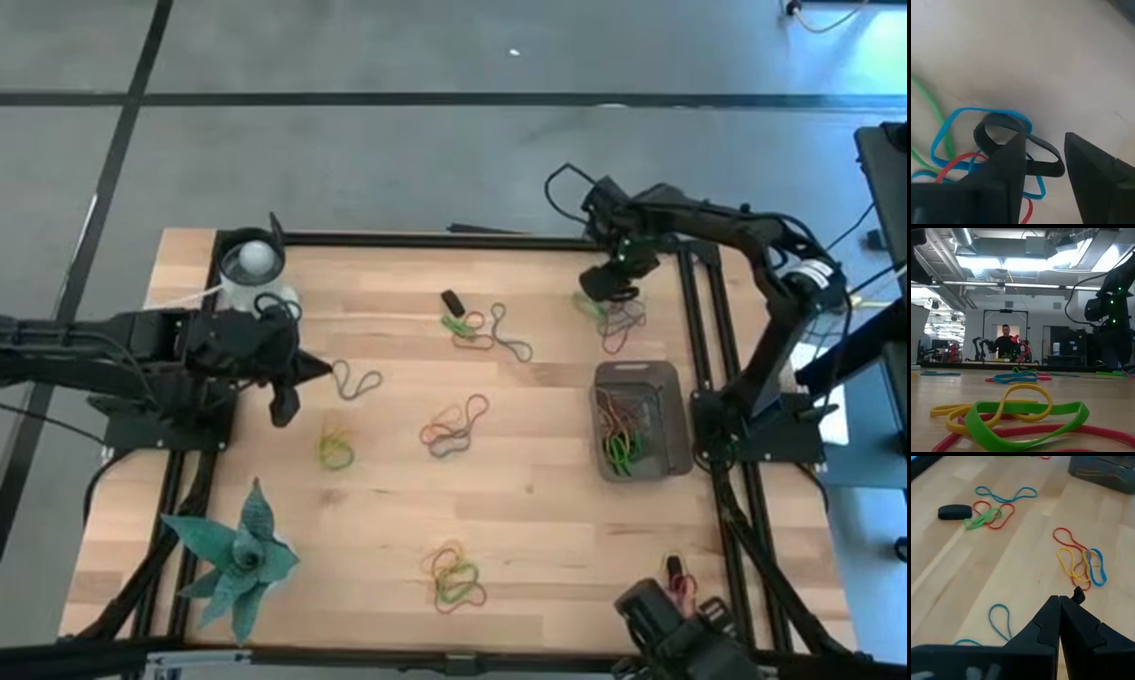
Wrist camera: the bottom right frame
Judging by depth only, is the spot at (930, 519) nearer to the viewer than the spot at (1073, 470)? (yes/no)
yes
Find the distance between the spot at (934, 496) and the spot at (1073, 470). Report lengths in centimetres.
About 31.7 centimetres, straight-line.
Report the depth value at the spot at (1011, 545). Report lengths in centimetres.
Roughly 35.5 centimetres.
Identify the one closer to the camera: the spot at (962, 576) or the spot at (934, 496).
The closer one is the spot at (962, 576).
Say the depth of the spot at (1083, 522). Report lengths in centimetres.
Close to 40.6 centimetres.
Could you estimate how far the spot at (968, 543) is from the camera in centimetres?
Maybe 34.7 centimetres.
